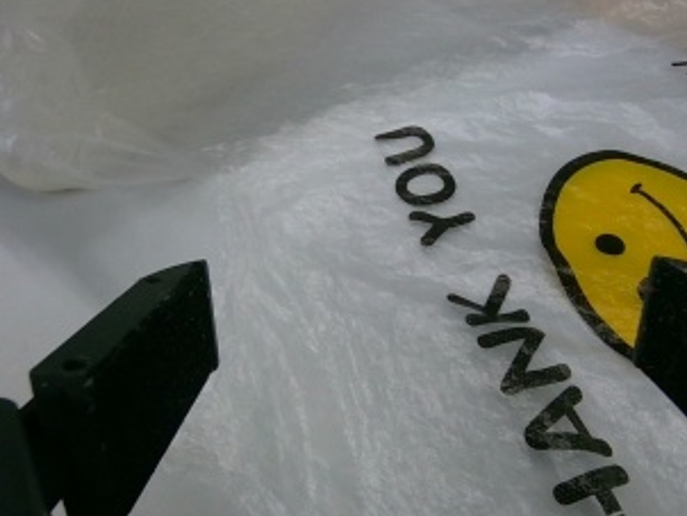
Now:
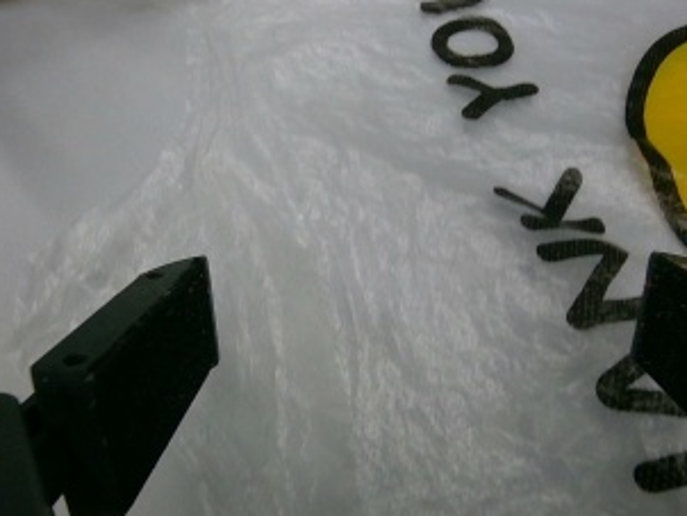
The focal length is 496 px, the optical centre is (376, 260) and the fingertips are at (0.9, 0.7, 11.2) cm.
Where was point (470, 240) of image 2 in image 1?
[431, 337]
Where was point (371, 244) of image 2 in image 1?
[363, 346]
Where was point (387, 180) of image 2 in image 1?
[370, 298]
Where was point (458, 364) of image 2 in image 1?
[430, 427]
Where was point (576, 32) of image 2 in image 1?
[500, 169]
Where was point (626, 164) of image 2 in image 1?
[541, 267]
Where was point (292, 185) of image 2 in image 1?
[303, 307]
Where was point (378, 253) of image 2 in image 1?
[368, 352]
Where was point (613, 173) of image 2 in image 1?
[533, 275]
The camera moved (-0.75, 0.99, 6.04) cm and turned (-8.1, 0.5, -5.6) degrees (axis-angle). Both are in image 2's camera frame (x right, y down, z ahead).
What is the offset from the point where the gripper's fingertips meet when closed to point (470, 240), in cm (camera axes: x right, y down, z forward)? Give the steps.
Match in image 1: (431, 337)
Lens distortion: small
With the camera's turn undone = (431, 337) rotated by (8.1, -0.5, 5.6) degrees = (422, 271)
Parallax in x = 422 − 470 = -48 px
Pixels from centre = 422 − 376 = 46 px
Depth = (focal length × move right − pixels from centre × move ahead) / parallax = (496 × (-0.75) − 46 × 6.04) / (-48) = (-372 − 277.84) / (-48) = -649.84 / (-48) = 13.5 cm
Right of the camera = (x − centre x) × depth / focal length = (470 − 376) × 13.5 / 496 = 2.6 cm
Down from the camera = (y − centre y) × depth / focal length = (240 − 260) × 13.5 / 496 = -0.5 cm
Offset = (right, down, depth) − fingertips = (2.6, -0.5, 13.5) − (0.9, 0.7, 11.2) = (1.7, -1.2, 2.3) cm
Would the fingertips close on that exact spot? no
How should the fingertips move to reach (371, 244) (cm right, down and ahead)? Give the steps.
Match in image 1: (363, 346)
Lens distortion: small
With the camera's turn undone = (363, 346) rotated by (8.1, -0.5, 5.6) degrees = (354, 273)
Parallax in y = 273 − 244 = 29 px
Pixels from centre = 273 − 260 = 13 px
Depth = (focal length × move down − pixels from centre × move ahead) / parallax = (496 × 0.99 − 13 × 6.04) / 29 = (491.04 − 78.52) / 29 = 412.52 / 29 = 14.2 cm
Right of the camera = (x − centre x) × depth / focal length = (371 − 376) × 14.2 / 496 = -0.1 cm
Down from the camera = (y − centre y) × depth / focal length = (244 − 260) × 14.2 / 496 = -0.5 cm
Offset = (right, down, depth) − fingertips = (-0.1, -0.5, 14.2) − (0.9, 0.7, 11.2) = (-1.0, -1.2, 3.0) cm
Would the fingertips close on that exact spot? no
